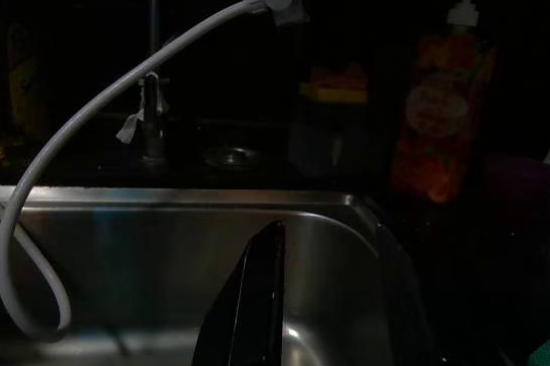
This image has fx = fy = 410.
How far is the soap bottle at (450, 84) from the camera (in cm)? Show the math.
Real span: about 8.5 cm
Endpoints: (412, 76), (485, 92)
Span in the image = sqrt((485 - 412)^2 + (92 - 76)^2) = 75 px
Distance from the camera = focal length * real span / span in the image = 410 * 8.5 / 75 = 46.5 cm
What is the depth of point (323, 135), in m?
0.537
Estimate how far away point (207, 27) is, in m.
0.386
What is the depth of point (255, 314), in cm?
7.2
